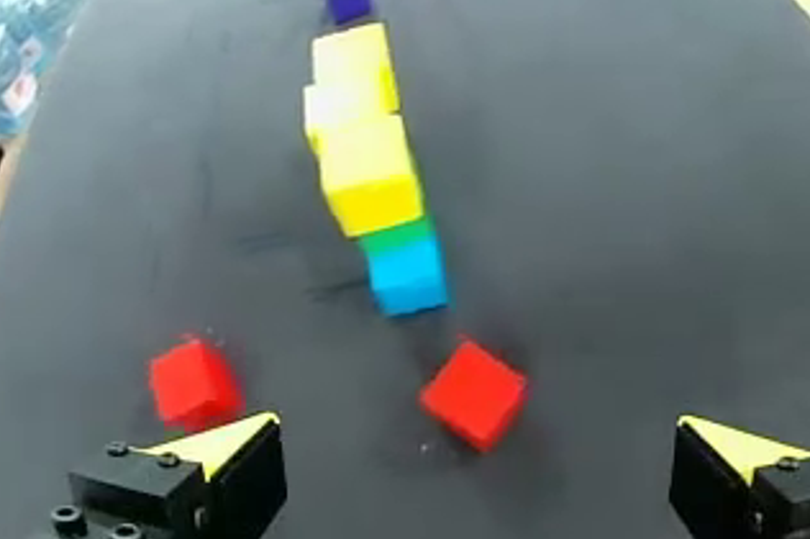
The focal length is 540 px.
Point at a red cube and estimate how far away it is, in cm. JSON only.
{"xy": [478, 396], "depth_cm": 20.4}
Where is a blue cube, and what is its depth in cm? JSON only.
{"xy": [408, 273], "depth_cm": 23.2}
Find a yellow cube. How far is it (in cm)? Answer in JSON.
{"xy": [367, 178], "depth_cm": 18.5}
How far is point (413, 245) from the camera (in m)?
0.234
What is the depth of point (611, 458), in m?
0.214
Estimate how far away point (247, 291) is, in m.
0.267
